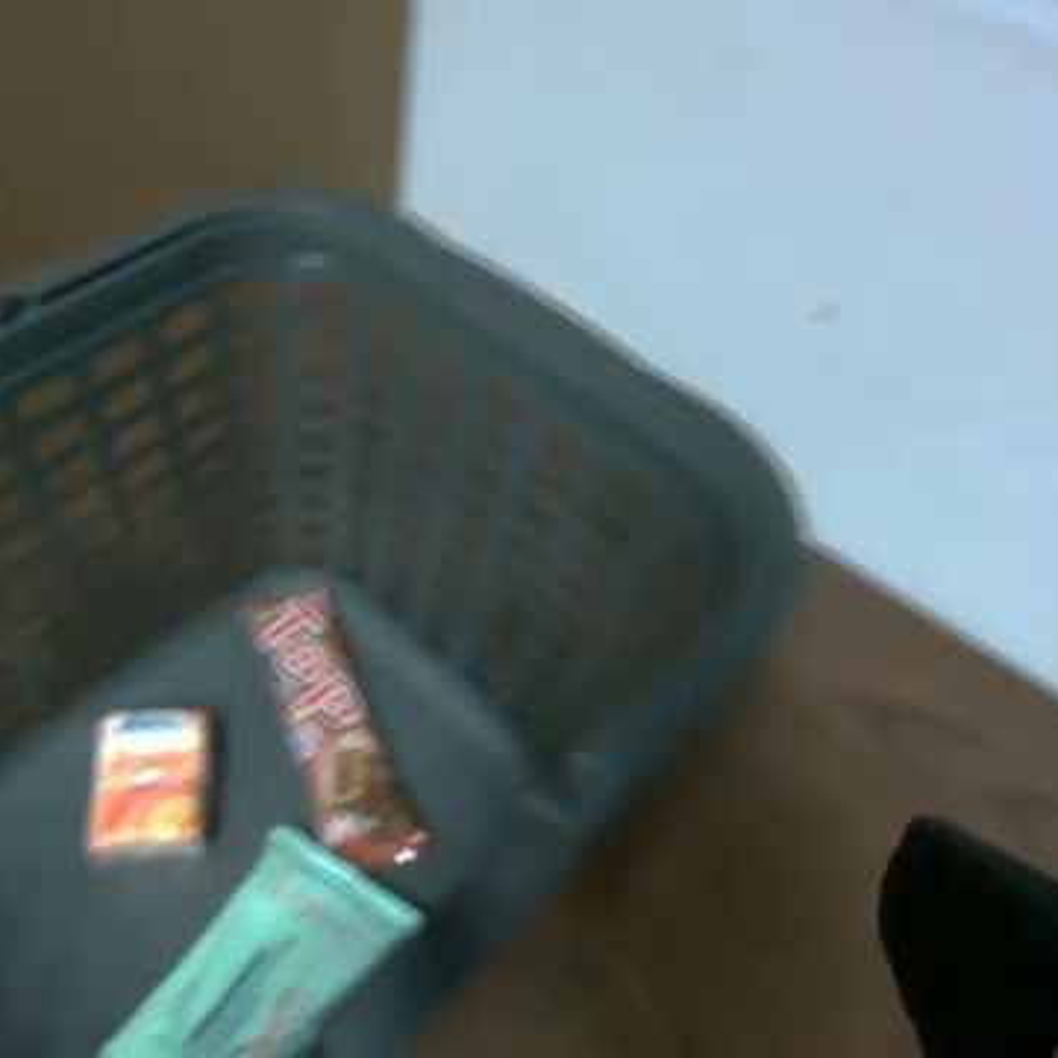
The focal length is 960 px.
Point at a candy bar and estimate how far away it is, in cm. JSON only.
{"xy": [336, 730], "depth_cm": 52.3}
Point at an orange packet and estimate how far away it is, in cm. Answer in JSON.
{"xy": [148, 786], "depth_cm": 47.9}
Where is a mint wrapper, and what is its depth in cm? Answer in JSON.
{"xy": [274, 956], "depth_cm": 43.2}
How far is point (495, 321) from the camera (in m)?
0.392
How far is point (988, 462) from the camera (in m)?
0.575
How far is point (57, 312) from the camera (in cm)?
37.3
